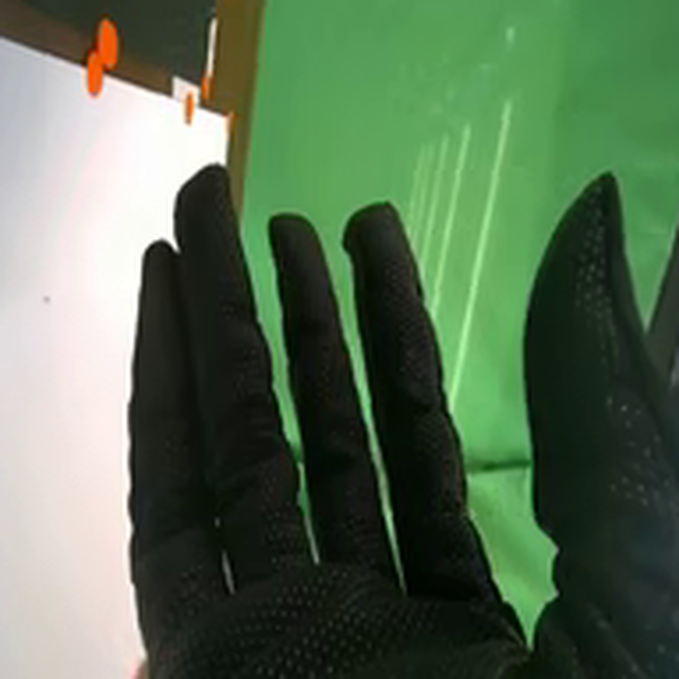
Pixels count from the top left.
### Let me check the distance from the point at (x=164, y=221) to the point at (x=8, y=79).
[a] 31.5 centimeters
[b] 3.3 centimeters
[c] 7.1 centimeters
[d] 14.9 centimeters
d

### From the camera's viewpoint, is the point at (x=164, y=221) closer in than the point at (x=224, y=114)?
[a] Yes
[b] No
a

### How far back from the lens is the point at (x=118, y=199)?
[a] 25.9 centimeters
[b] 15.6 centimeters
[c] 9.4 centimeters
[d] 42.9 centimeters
a

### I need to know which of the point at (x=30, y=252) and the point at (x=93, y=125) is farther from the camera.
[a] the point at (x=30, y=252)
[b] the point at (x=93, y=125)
b

